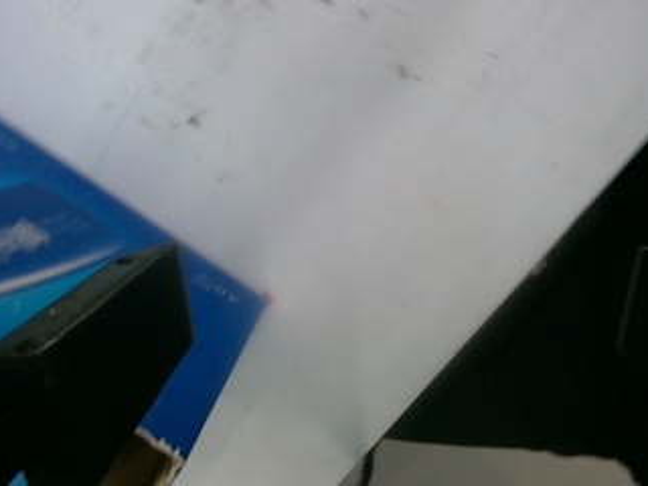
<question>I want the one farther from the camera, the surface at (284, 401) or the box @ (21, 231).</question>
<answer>The surface at (284, 401)</answer>
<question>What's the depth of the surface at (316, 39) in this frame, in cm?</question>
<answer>Approx. 28.5 cm</answer>
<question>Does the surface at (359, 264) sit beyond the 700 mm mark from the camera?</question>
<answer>No</answer>
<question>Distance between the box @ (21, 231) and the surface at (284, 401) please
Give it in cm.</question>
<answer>Approx. 22.2 cm</answer>
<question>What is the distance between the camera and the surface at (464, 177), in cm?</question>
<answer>Approx. 30.2 cm</answer>
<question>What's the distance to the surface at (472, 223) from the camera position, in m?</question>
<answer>Approx. 0.311 m</answer>
